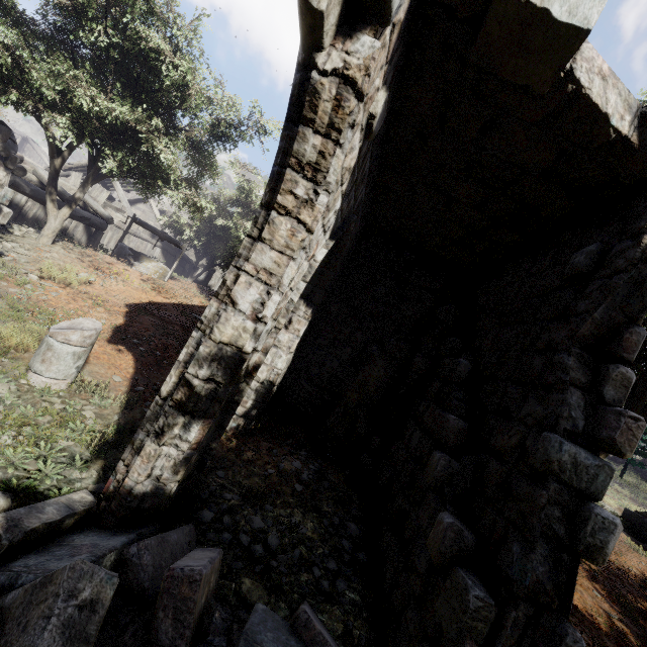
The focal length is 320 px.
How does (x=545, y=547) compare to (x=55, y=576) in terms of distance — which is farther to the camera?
(x=545, y=547)

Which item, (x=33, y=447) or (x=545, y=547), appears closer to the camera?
(x=545, y=547)

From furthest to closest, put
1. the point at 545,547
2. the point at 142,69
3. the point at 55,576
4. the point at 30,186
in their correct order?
the point at 30,186, the point at 142,69, the point at 545,547, the point at 55,576

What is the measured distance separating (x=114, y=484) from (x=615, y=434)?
4279 millimetres

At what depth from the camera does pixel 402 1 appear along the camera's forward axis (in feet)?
7.49

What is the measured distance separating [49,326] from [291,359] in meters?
4.48

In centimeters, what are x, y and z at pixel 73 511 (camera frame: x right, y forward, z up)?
(-214, 277, -161)

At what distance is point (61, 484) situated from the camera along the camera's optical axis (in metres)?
3.25

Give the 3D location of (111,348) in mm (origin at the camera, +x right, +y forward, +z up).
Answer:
(-4092, 6250, -479)

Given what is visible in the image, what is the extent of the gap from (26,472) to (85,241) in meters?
19.8

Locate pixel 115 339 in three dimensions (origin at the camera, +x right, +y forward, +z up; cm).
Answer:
(-413, 643, -31)

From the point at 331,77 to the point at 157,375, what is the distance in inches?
225

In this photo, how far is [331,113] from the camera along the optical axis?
8.13ft

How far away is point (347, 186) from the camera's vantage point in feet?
12.6

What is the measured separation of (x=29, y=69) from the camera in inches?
267

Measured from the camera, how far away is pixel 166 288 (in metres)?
10.7

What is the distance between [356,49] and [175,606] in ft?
12.8

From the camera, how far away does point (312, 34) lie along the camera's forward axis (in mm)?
2148

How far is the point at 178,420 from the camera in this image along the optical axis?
2871mm

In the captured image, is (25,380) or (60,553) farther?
(25,380)

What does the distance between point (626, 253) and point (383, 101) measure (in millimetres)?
2746

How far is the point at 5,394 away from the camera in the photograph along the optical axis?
383cm

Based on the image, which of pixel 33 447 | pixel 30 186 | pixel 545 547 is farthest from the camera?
pixel 30 186
